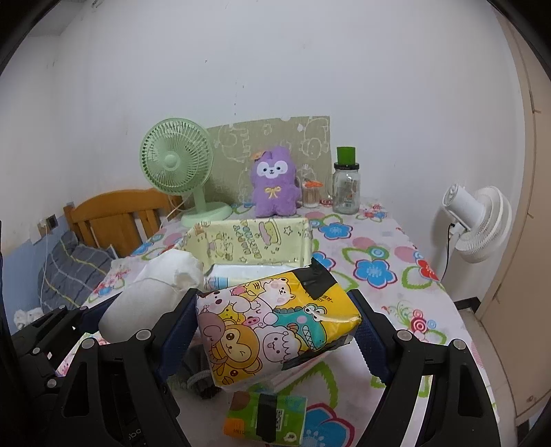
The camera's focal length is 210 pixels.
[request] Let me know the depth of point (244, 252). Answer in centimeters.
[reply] About 36.8cm.
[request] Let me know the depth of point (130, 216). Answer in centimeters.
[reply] About 81.1cm.
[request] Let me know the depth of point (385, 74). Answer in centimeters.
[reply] About 47.0cm.
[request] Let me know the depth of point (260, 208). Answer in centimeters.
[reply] About 60.0cm.
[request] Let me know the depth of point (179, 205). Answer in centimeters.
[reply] About 74.3cm.
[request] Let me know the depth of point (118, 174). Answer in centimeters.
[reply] About 73.6cm.
